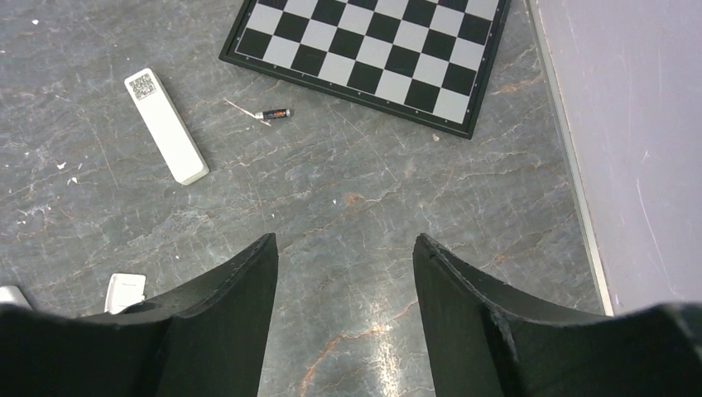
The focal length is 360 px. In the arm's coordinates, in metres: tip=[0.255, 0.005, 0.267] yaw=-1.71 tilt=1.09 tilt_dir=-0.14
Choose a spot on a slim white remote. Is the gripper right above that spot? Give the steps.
Slim white remote: at (165, 126)
Where the gripper would land: (349, 260)
Gap right in the picture: about -0.212 m
Gap up in the picture: about 0.153 m
Picture right, in the arm's axes = (cos(yaw), sin(yaw)) = (cos(-1.71), sin(-1.71)) = (-0.139, -0.990)
Picture up, in the arm's axes = (-sin(yaw), cos(yaw)) = (0.990, -0.139)
Move = gap right * picture right + gap up * picture up = -0.212 * (-0.139, -0.990) + 0.153 * (0.990, -0.139) = (0.181, 0.189) m
Target = tip + move = (0.255, 0.005) + (0.181, 0.189) = (0.436, 0.194) m
Length of the move = sqrt(0.181^2 + 0.189^2) = 0.262 m
Lined up (within 0.02 m)? 0.262 >= 0.02, so no
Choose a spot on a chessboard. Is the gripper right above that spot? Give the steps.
Chessboard: at (372, 50)
Where the gripper would land: (349, 260)
Gap right in the picture: about 0.029 m
Gap up in the picture: about 0.249 m
Picture right, in the arm's axes = (cos(yaw), sin(yaw)) = (cos(-1.71), sin(-1.71)) = (-0.139, -0.990)
Picture up, in the arm's axes = (-sin(yaw), cos(yaw)) = (0.990, -0.139)
Move = gap right * picture right + gap up * picture up = 0.029 * (-0.139, -0.990) + 0.249 * (0.990, -0.139) = (0.242, -0.063) m
Target = tip + move = (0.255, 0.005) + (0.242, -0.063) = (0.497, -0.058) m
Length of the move = sqrt(0.242^2 + (-0.063)^2) = 0.250 m
Lined up (within 0.02 m)? 0.250 >= 0.02, so no
